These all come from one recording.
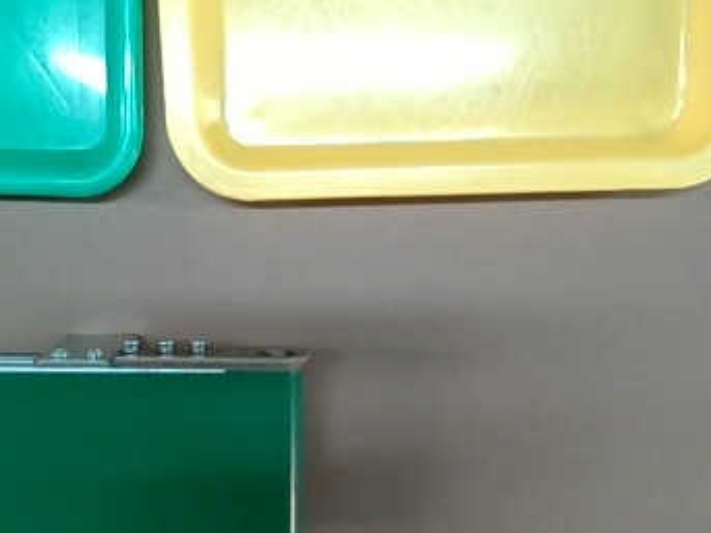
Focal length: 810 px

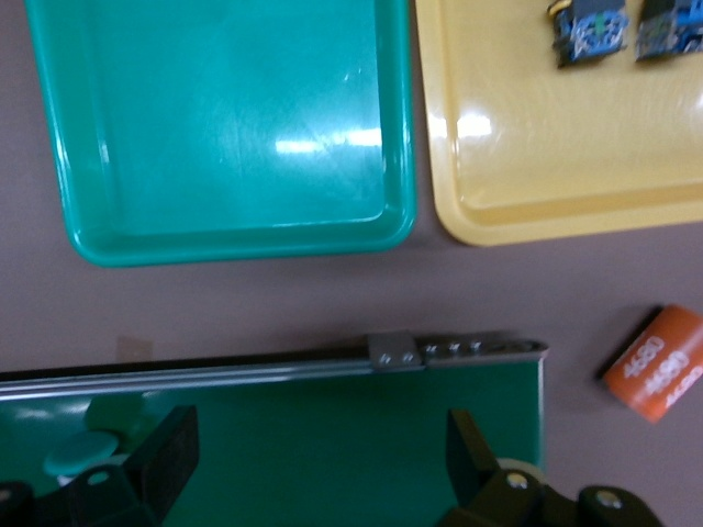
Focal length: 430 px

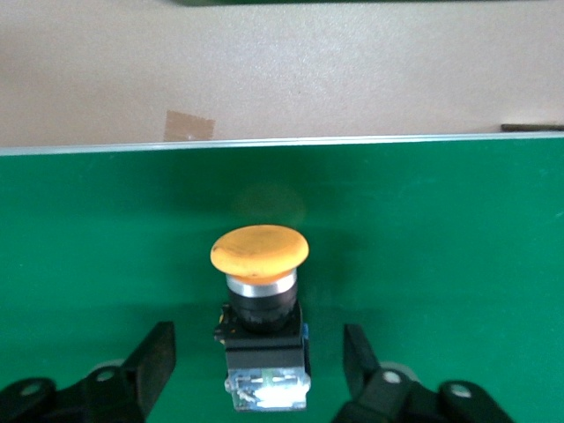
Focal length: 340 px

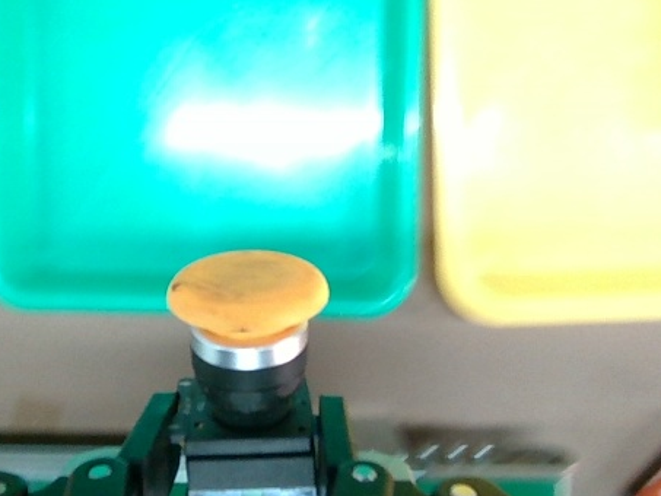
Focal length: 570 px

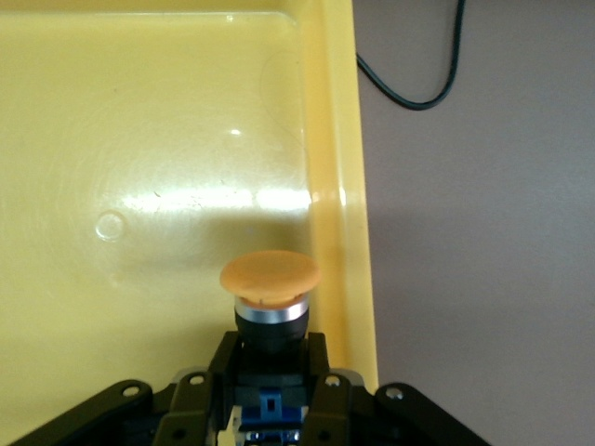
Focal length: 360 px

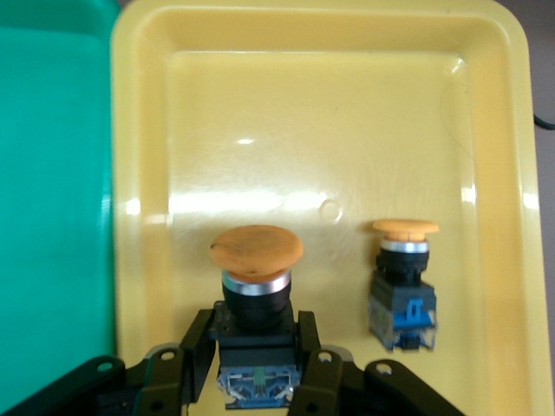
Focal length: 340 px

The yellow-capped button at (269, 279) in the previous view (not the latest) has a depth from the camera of 136 millimetres.
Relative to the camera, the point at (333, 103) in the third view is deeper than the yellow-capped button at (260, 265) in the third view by 78 millimetres.
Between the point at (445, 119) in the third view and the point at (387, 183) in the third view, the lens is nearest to the point at (387, 183) in the third view.
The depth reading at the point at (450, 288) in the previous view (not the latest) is 214 millimetres.
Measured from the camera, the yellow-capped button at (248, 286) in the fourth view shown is 138 millimetres away.
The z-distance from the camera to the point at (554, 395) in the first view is 409 millimetres.
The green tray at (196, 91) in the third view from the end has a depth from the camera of 328 millimetres.
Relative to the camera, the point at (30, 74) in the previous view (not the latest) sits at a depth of 186 millimetres.
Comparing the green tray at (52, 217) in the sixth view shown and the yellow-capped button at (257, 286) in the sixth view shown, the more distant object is the green tray.
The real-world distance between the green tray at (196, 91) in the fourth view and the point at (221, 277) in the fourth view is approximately 219 millimetres.
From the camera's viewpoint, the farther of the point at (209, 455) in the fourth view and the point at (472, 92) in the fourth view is the point at (472, 92) in the fourth view.
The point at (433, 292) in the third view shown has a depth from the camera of 158 millimetres.
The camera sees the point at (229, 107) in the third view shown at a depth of 205 millimetres.
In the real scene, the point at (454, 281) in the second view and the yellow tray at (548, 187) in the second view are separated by 99 millimetres, point to point.
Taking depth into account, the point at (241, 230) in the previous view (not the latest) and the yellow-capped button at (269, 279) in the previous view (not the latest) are 68 millimetres apart.
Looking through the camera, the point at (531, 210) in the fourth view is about 349 millimetres away.
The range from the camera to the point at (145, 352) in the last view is 194 millimetres.
